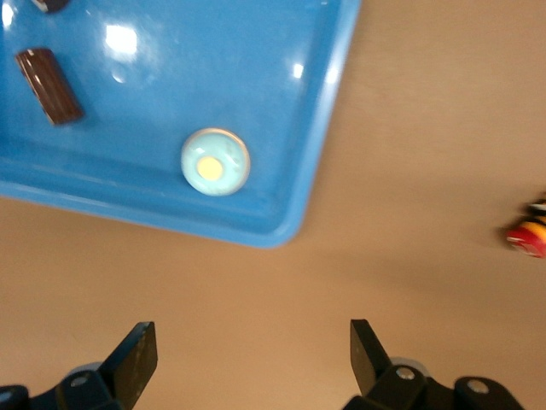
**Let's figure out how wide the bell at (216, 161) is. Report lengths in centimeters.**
6.1 centimeters.

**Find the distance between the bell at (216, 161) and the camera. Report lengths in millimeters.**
289 millimeters.

